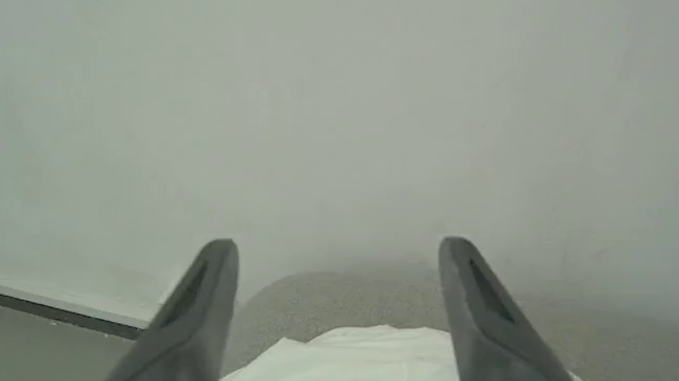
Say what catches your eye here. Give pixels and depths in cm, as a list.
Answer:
- wall (424, 24): 46.7 cm

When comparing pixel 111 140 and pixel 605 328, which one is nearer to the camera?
pixel 605 328

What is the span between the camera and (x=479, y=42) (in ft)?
1.505

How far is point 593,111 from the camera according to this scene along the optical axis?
1.494 ft

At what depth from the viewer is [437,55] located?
479mm

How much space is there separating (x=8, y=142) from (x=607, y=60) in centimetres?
76.8

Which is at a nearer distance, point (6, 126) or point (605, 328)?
point (605, 328)

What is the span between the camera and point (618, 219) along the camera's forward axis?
19.68 inches

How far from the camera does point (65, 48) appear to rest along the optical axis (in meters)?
0.623

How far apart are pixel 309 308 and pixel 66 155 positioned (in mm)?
429

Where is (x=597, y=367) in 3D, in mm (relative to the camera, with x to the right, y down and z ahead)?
(220, 152, 438)

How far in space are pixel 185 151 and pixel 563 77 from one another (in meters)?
0.437

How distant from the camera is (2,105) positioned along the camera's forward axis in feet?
2.338

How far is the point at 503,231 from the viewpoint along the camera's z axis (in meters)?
0.552

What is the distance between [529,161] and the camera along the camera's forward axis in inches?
19.75

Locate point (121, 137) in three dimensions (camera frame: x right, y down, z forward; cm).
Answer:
(-27.6, -6.8, 67.0)

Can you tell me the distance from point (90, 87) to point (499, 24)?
1.596ft

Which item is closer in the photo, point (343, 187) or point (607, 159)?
point (607, 159)
